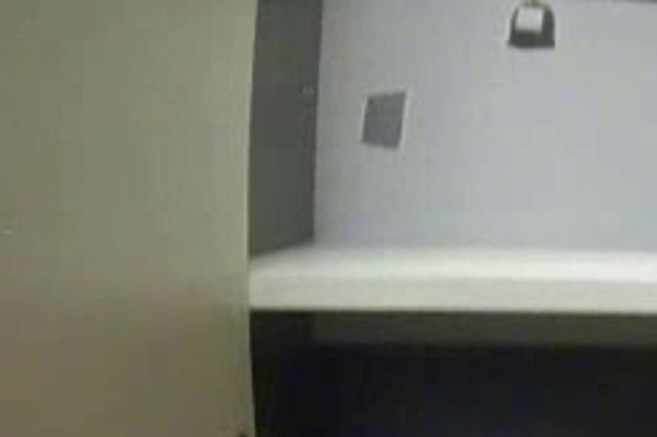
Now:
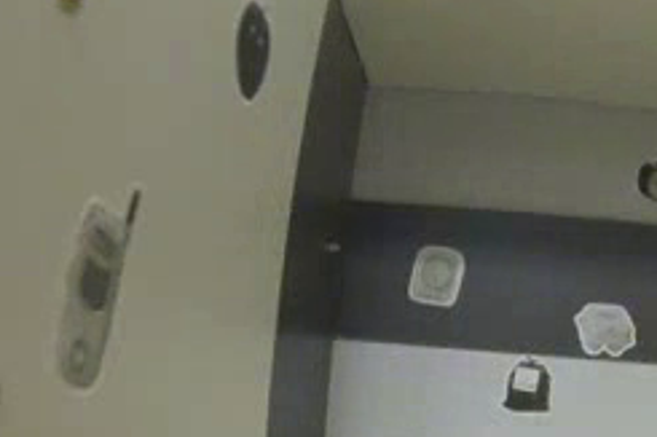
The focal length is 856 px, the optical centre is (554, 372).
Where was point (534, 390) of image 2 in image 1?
[539, 28]
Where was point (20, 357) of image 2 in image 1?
out of view
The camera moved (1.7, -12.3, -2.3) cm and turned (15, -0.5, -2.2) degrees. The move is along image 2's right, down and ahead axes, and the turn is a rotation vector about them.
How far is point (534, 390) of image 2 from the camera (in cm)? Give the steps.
Match in image 1: (539, 28)
Lens distortion: too large to triangulate
Estimated depth: about 62.2 cm
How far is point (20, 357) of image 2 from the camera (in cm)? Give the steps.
Match in image 1: out of view, so can't triangulate
Estimated depth: about 15.3 cm
